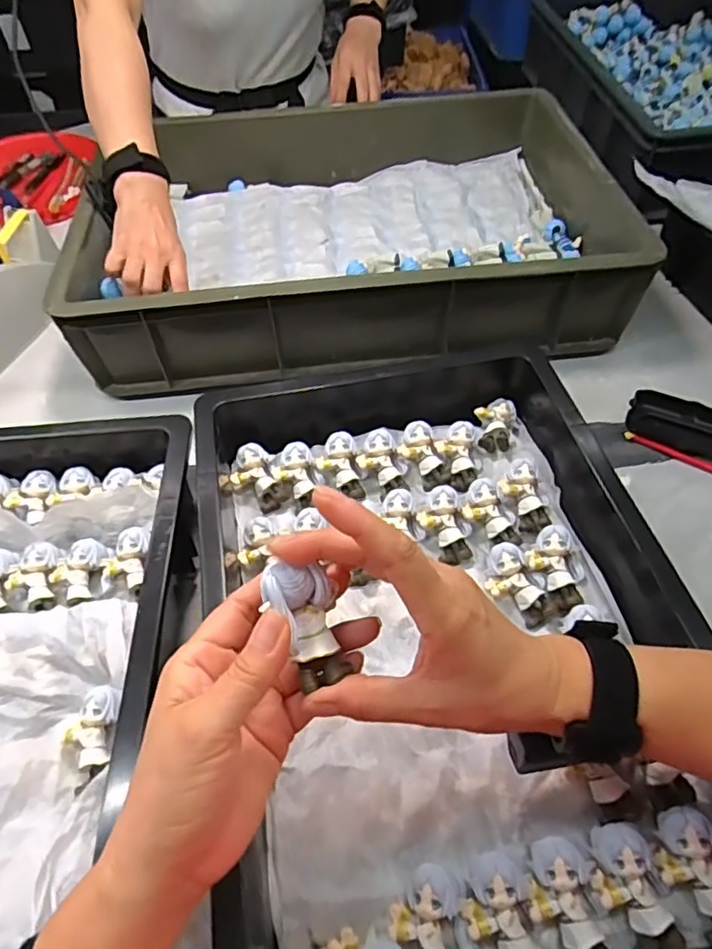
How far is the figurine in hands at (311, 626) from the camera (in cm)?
27.7
